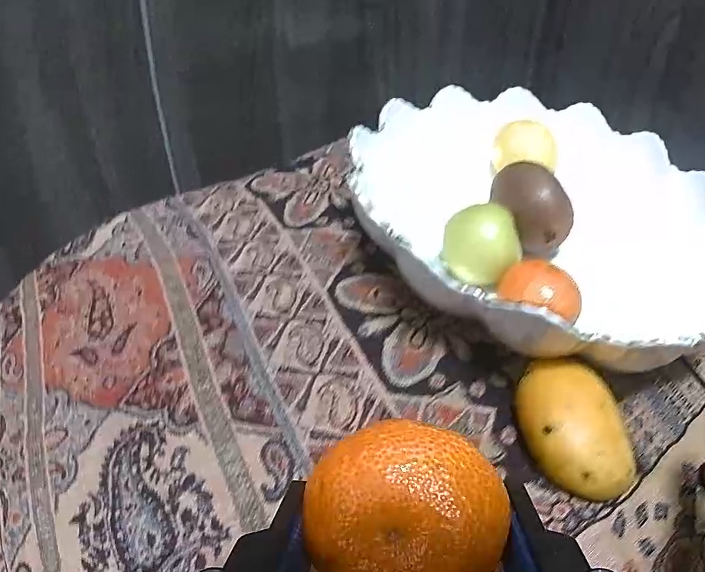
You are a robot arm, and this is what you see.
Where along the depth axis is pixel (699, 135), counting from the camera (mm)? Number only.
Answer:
363
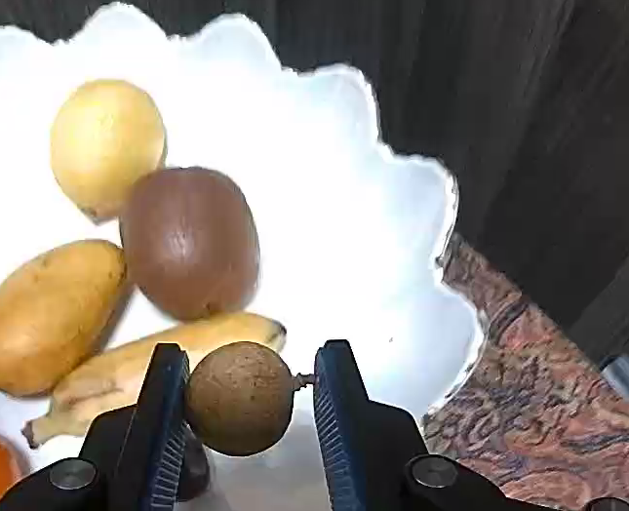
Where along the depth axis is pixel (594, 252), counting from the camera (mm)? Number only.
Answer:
295
